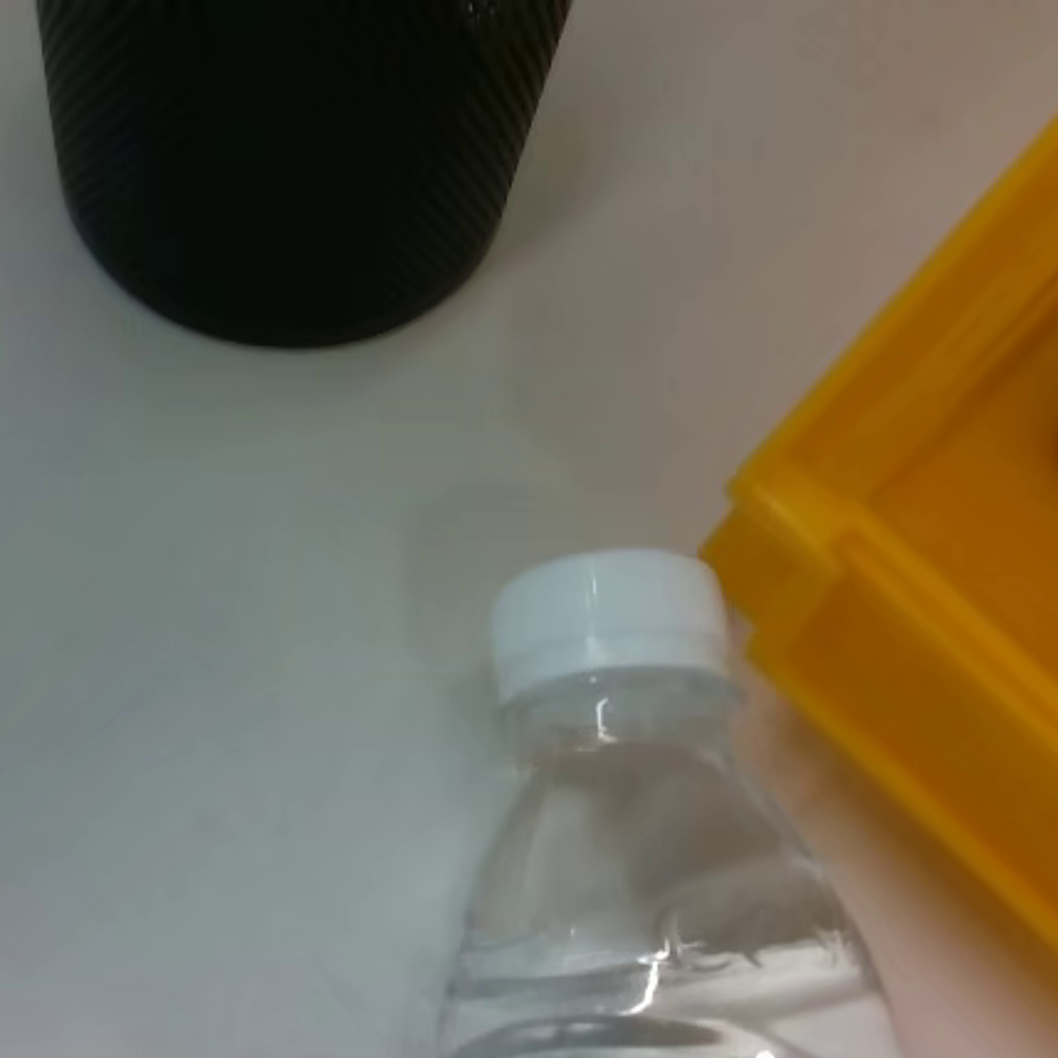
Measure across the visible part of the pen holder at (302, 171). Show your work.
Real size ~ 7.2 cm
Opposite edges: (60, 174), (515, 174)
Size in the image = 515 - 60 = 455 px
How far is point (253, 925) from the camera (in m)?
0.22
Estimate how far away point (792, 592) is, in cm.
18.7
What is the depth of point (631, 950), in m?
0.18
